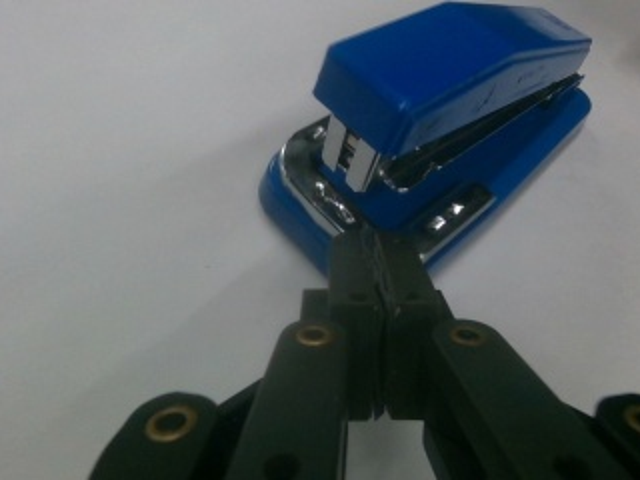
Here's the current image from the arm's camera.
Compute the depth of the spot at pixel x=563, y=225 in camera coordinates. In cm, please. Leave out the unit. 14.0
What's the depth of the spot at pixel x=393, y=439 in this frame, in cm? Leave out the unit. 9.6
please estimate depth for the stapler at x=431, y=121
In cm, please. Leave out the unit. 8.8
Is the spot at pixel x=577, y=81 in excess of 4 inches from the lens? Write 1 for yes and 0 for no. 1
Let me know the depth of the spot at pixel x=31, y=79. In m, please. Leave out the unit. 0.143
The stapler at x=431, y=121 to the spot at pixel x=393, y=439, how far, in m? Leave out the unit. 0.070
